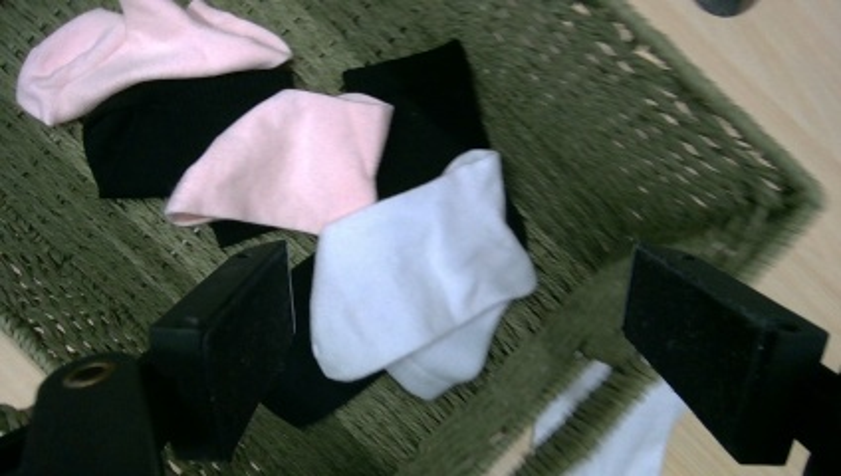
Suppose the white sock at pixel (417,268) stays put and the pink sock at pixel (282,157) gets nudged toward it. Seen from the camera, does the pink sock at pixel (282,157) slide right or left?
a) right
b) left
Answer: a)
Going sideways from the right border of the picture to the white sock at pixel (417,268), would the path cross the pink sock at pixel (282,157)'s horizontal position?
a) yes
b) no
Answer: b)
